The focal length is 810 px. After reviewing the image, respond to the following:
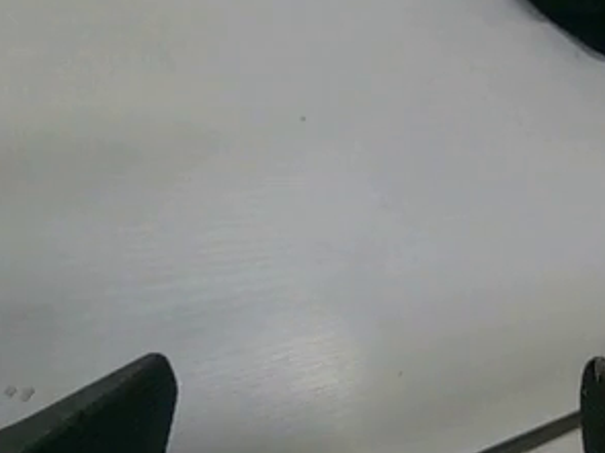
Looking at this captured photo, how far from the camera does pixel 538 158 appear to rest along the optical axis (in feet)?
1.298

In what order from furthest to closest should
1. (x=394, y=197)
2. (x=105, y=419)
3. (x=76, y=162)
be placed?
(x=394, y=197), (x=76, y=162), (x=105, y=419)

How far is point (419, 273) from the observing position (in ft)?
1.160

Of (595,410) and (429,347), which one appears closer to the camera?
(595,410)

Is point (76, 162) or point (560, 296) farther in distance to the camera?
point (560, 296)

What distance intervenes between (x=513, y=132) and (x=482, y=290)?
7.8cm

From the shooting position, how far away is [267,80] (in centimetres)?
30.3

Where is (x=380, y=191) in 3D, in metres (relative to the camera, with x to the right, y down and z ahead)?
(0.033, -0.014, 0.338)

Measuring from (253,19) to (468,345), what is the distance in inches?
7.07

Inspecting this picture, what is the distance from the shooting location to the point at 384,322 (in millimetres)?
343

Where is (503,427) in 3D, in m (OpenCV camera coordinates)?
(0.102, 0.102, 0.395)

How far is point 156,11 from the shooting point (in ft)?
0.909

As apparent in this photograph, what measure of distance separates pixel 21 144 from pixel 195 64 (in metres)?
0.065

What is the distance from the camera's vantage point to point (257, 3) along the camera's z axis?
298mm

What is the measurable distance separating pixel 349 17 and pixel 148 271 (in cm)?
12.8

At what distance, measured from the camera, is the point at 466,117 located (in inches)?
14.34

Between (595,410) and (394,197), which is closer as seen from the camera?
(595,410)

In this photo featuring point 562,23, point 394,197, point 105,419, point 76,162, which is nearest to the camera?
point 105,419

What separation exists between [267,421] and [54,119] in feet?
0.441

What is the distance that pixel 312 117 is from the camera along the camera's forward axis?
31.5 centimetres

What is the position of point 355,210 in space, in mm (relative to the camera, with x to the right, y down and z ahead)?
(22, -6, 330)

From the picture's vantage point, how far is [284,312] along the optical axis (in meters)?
0.313

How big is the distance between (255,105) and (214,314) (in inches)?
3.04
